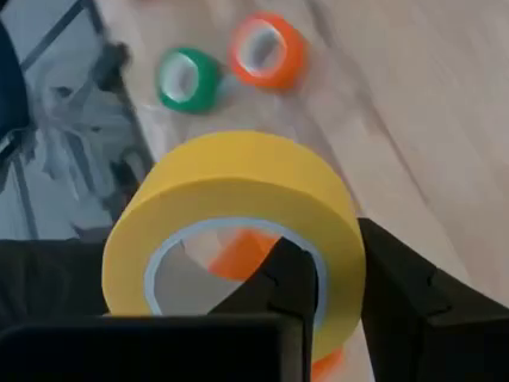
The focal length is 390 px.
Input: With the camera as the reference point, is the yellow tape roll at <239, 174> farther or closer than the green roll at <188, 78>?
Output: closer
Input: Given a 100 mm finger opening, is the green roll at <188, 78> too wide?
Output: no
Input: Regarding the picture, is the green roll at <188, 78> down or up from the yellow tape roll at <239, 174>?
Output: up
